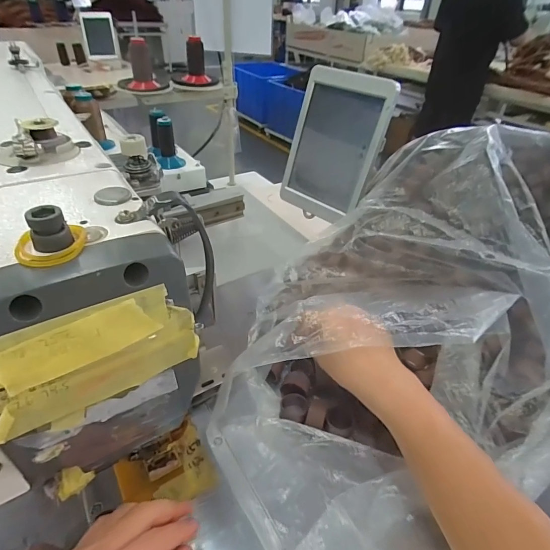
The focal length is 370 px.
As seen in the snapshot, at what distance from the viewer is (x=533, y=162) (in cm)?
52.3

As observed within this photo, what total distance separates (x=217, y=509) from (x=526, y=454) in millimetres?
278

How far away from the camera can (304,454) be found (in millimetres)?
359

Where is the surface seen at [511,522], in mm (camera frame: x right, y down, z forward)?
(173, 181, 269)

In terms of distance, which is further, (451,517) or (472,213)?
(472,213)

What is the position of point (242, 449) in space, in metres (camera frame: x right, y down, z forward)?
(-0.033, 0.172, 0.363)

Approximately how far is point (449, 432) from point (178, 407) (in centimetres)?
21.2

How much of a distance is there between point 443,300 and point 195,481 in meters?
0.30

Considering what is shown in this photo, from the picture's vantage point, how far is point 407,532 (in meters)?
0.31

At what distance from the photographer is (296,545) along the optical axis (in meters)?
0.30

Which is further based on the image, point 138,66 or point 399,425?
point 138,66

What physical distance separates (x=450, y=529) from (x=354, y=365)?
0.14 meters

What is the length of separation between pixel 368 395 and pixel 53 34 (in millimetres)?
2845

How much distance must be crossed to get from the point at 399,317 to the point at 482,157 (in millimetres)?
272

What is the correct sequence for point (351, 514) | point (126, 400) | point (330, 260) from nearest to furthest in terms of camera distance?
1. point (126, 400)
2. point (351, 514)
3. point (330, 260)

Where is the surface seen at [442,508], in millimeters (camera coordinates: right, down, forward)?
(131, 183, 288)

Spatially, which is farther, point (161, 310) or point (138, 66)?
point (138, 66)

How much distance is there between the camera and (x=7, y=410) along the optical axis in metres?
0.17

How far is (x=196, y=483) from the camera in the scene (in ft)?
1.11

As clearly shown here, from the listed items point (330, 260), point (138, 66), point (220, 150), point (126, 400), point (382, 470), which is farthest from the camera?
point (220, 150)

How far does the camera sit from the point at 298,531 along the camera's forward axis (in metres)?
0.31

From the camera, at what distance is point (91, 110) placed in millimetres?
671

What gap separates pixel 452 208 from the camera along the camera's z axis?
0.47 metres
